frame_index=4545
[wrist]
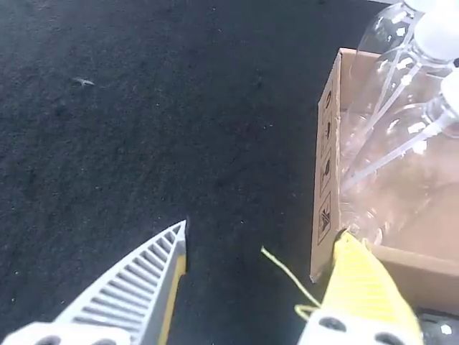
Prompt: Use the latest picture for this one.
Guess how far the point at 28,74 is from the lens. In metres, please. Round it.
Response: 0.26 m.

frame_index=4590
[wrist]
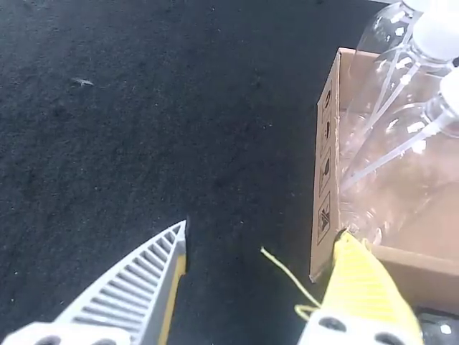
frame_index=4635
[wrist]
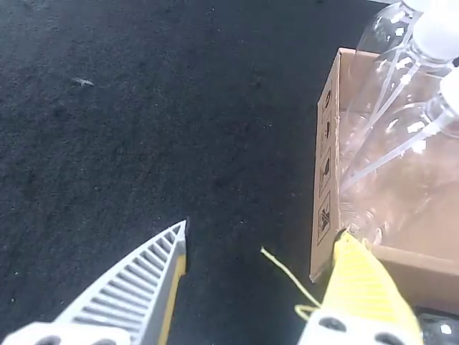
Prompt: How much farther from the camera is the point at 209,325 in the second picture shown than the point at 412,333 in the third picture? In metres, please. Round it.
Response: 0.10 m.

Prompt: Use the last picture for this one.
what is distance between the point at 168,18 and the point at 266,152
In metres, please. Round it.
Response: 0.18 m.

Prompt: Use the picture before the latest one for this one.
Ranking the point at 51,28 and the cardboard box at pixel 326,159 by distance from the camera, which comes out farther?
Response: The point at 51,28.

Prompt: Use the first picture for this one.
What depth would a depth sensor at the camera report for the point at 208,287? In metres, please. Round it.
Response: 0.18 m.

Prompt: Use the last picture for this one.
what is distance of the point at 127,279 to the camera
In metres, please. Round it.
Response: 0.10 m.

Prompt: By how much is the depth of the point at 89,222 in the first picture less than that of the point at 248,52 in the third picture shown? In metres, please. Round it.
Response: 0.11 m.

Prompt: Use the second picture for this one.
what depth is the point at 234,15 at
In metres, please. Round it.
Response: 0.34 m.

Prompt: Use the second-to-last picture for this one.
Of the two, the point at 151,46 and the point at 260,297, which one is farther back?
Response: The point at 151,46.

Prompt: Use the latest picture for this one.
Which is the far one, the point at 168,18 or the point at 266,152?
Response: The point at 168,18.

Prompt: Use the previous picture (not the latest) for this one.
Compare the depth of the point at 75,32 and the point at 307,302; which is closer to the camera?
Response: The point at 307,302.

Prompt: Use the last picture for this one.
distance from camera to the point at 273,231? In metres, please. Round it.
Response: 0.21 m.

